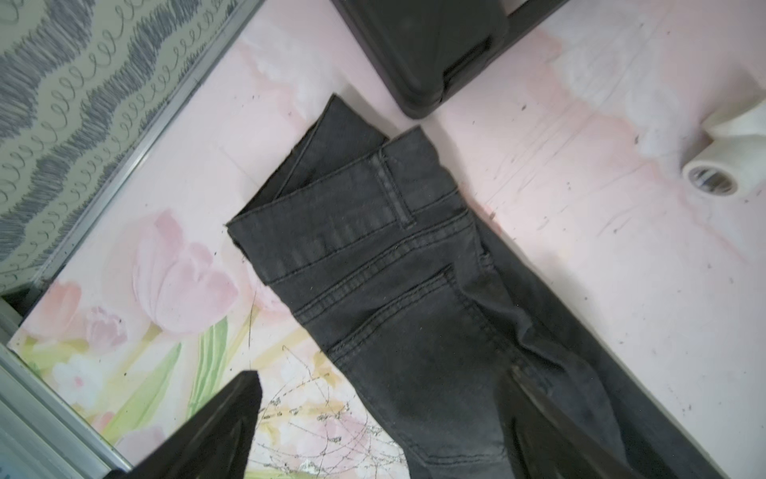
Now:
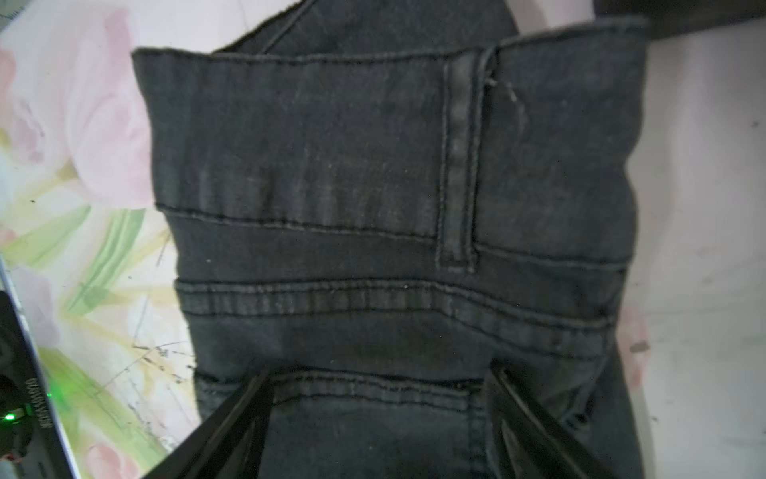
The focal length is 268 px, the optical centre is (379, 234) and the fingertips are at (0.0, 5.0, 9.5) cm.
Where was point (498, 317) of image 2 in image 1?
[433, 233]
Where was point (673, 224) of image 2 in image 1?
[470, 168]
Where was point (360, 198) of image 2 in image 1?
[360, 223]
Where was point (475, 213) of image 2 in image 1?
[404, 202]
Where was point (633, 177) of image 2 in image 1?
[446, 163]
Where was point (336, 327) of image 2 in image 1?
[378, 282]
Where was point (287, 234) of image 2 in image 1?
[338, 256]
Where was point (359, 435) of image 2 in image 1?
[413, 325]
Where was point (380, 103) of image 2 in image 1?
[350, 185]
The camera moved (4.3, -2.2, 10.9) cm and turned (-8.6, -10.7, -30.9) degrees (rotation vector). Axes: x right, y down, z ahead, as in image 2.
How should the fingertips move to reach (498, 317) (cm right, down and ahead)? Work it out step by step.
Match in image 1: (433, 233)
Lens distortion: small, but non-square pixels can throw off triangulation
Depth by eye ≈ 9.1 cm
Right of the camera ≈ 4.0 cm
Down from the camera ≈ 2.6 cm
From the fingertips = (right, down, depth) − fingertips = (4.0, 2.6, 9.1) − (0.0, 5.0, 9.5) = (4.0, -2.4, -0.4) cm
Between the fingers? no
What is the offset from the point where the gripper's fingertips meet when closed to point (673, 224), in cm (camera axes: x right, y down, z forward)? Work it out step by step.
Match in image 1: (470, 168)
Lens distortion: small, but non-square pixels can throw off triangulation
Depth by eye ≈ 8.9 cm
Right of the camera = (x − centre x) × depth / focal length = (673 − 379) × 8.9 / 268 = 9.8 cm
Down from the camera = (y − centre y) × depth / focal length = (224 − 234) × 8.9 / 268 = -0.3 cm
From the fingertips = (right, down, depth) − fingertips = (9.8, -0.3, 8.9) − (0.0, 5.0, 9.5) = (9.8, -5.3, -0.6) cm
Between the fingers? no
